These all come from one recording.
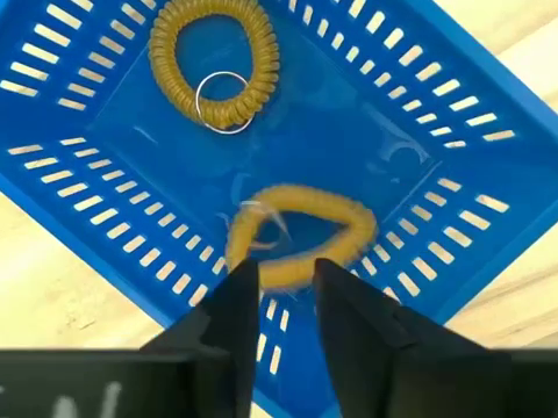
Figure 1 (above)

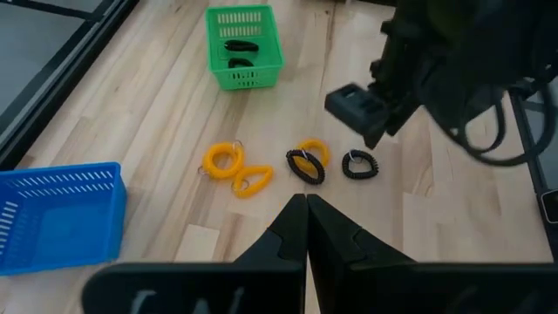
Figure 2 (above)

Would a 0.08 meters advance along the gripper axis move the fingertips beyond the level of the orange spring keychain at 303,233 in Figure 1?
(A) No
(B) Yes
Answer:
B
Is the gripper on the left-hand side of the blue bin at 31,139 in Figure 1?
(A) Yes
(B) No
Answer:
B
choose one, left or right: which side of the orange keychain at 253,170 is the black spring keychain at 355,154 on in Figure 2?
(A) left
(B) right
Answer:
B
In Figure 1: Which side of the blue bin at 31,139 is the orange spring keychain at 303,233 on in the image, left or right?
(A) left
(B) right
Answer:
B
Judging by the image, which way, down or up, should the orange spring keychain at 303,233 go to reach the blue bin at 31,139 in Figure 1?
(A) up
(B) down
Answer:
A
